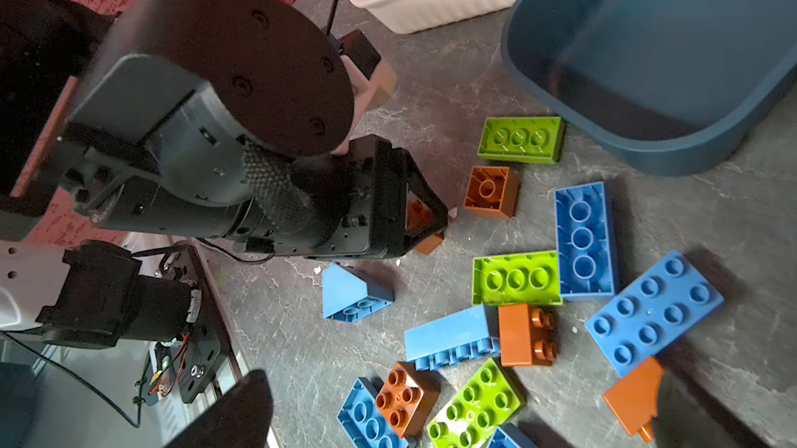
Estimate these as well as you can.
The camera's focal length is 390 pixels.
Q: To slide the orange-brown lego at (406, 398) horizontally in the image until it touches the orange-brown brick at (632, 396), which way does the orange-brown lego at (406, 398) move, right or left?
A: right
Q: Splitting the photo down the middle, which half would be safe to throw away if the orange-brown brick at (632, 396) is needed, left or right?
A: left
